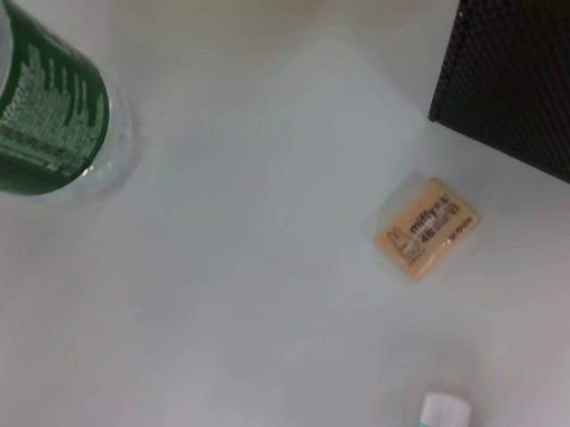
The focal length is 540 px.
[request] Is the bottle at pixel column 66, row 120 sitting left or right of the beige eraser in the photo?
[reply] left
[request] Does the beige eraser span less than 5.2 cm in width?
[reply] yes
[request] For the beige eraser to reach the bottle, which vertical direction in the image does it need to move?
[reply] up
